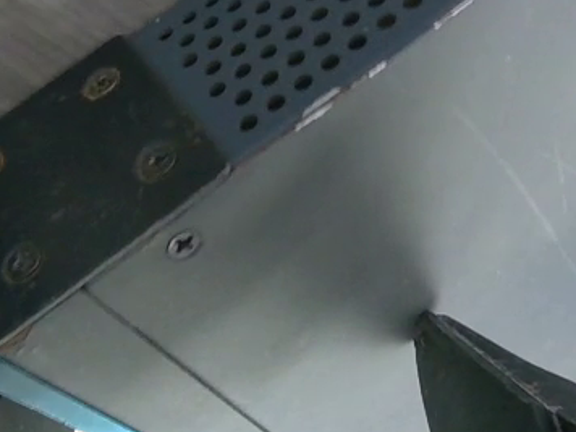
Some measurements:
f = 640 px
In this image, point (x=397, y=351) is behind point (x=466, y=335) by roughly 0.027 meters.
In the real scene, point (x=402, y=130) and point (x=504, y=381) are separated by 0.042 meters, point to point.
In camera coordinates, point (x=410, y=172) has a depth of 0.108 meters.
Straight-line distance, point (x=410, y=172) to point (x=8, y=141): 0.068 meters.
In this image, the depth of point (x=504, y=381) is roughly 0.097 meters.
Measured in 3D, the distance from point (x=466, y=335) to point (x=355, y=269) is 0.026 meters.
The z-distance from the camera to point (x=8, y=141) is 0.106 meters.
